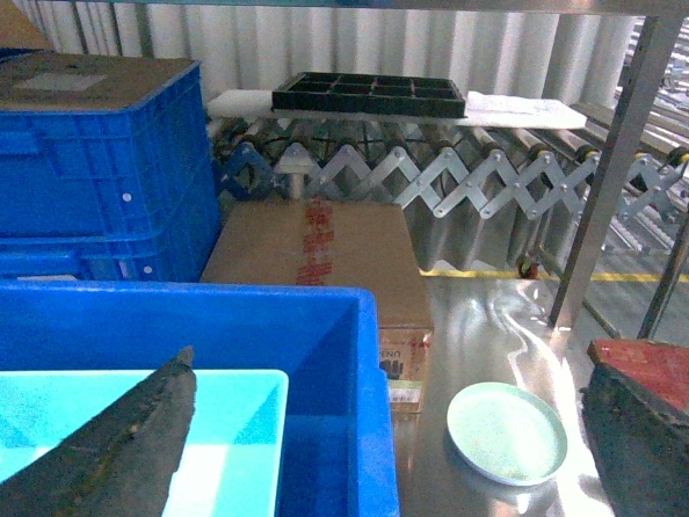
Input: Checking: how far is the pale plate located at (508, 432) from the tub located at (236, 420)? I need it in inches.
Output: 19.4
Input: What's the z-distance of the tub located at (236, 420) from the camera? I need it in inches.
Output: 18.4
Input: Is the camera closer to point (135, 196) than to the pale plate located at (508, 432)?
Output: yes
